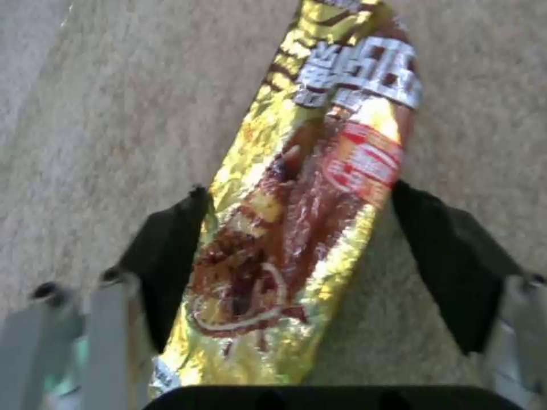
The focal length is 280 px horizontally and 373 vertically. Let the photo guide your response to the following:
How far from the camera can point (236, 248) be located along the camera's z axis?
11.8 cm

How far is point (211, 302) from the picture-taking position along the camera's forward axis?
115 millimetres

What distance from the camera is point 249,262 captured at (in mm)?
116

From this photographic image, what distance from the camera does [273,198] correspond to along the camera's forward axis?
0.397ft

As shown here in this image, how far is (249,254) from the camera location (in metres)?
0.117

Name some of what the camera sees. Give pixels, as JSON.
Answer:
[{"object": "gold-yellow wrapper", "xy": [308, 216]}]

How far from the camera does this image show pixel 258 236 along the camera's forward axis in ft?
0.387
